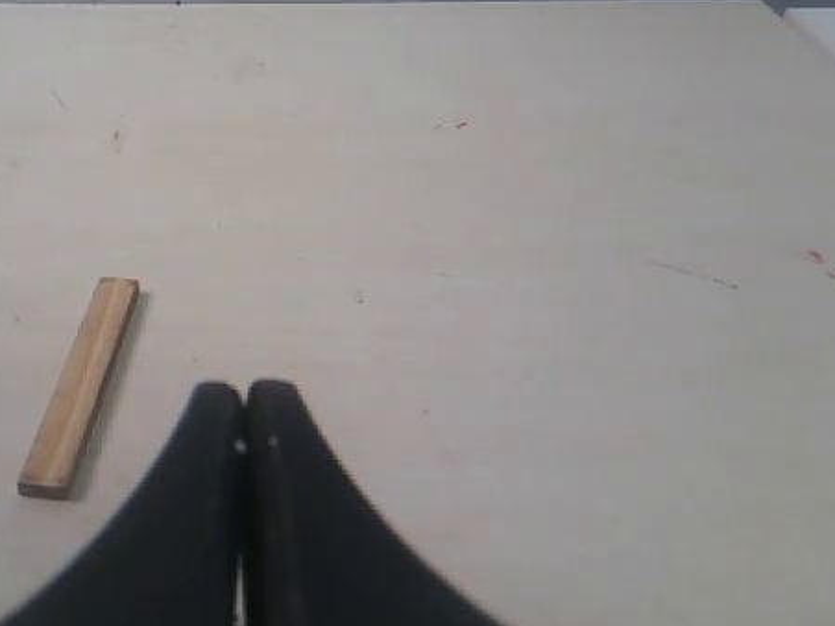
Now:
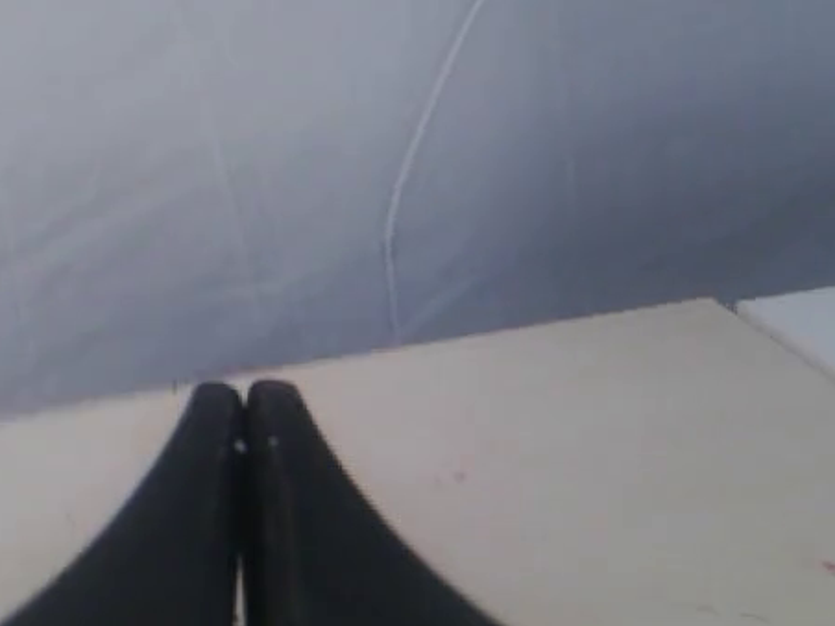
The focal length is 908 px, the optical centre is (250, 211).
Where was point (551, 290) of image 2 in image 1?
out of view
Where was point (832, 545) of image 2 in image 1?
[823, 242]
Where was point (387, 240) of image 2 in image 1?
out of view
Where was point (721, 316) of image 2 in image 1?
[767, 20]
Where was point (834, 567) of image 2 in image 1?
[820, 261]
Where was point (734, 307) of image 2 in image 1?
[782, 12]
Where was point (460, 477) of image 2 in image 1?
[464, 129]
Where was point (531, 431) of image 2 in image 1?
[545, 98]
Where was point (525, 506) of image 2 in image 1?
[525, 164]
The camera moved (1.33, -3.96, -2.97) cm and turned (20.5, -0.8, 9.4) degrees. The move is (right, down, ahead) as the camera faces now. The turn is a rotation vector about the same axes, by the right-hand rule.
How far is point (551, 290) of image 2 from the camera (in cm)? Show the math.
Match in image 1: out of view, so can't triangulate
Depth ≈ 91.3 cm
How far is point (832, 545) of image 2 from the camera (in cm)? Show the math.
Match in image 1: (823, 242)
Lens distortion: small
With the camera's turn undone = (823, 242) rotated by (-20.5, 0.8, -9.4) degrees = (902, 480)
Disparity in x = 902 - 832 = 70 px
Pixels from centre = 902 - 250 = 652 px
Depth = (focal length × move right - pixels from centre × move ahead) / disparity = (908 × 1.33 - 652 × (-2.97)) / 70 = (1207.64 - (-1936.44)) / 70 = 3144.08 / 70 = 44.9 cm
